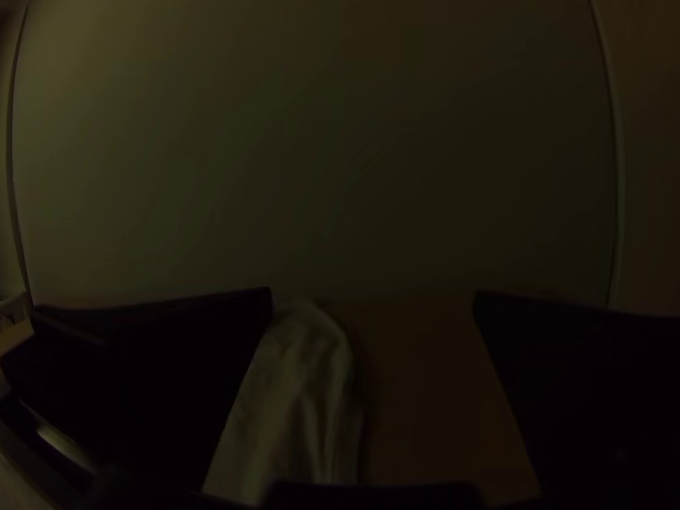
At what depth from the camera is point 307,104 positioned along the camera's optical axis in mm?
528

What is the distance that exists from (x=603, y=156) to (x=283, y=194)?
65.7cm

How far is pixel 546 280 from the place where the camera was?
57.1 centimetres

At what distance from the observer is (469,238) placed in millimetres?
564

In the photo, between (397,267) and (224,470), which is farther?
(397,267)

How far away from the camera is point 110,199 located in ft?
2.044

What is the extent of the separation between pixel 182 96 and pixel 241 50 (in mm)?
152

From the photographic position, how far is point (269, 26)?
19.36 inches

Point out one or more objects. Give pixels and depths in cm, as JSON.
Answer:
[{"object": "shirt", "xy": [295, 407], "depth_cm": 31.9}]

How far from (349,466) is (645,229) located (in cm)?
73.8

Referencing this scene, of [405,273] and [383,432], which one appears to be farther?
[405,273]

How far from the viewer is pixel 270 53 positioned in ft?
1.662

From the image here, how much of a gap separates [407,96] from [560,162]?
0.328m

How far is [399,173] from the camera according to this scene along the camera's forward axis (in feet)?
1.788

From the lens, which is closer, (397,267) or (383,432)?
(383,432)

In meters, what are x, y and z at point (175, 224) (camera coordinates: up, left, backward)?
(0.055, 0.347, -0.618)

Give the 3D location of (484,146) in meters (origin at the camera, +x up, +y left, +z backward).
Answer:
(0.190, -0.258, -0.515)

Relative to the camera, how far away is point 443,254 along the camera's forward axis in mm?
576
